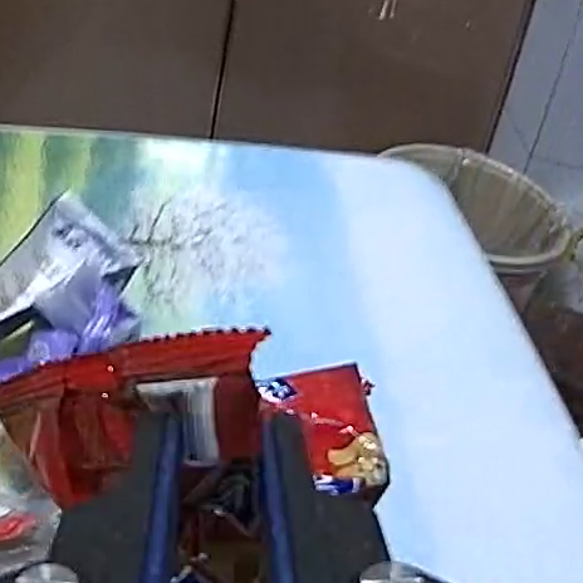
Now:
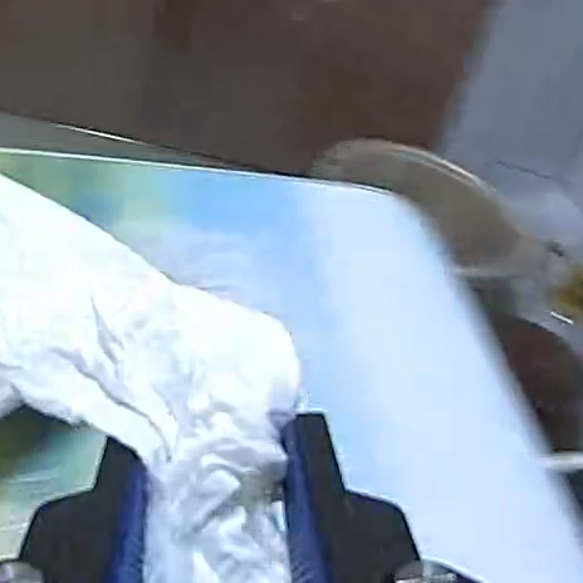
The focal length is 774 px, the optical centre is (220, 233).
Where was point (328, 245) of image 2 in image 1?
[346, 206]
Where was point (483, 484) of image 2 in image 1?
[487, 411]
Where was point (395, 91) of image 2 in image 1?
[442, 98]
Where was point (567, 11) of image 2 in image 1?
out of view
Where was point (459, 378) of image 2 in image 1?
[468, 319]
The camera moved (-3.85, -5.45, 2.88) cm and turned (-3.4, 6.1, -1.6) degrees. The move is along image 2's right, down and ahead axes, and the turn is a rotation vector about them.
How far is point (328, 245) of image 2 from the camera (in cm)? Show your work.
In image 1: (346, 206)
Lens distortion: small
With the camera's turn undone = (346, 206) rotated by (3.4, -6.1, 1.6) degrees = (264, 163)
Parallax in y = 163 − 245 = -82 px
Pixels from centre = 163 − 233 = -70 px
Depth = (focal length × move down − pixels from centre × move ahead) / parallax = (774 × (-5.45) − (-70) × 2.88) / (-82) = (-4218.3 − (-201.6)) / (-82) = -4016.7 / (-82) = 49.0 cm
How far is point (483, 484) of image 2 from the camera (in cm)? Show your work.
In image 1: (487, 411)
Lens distortion: too large to triangulate
Depth by eye ≈ 35.8 cm
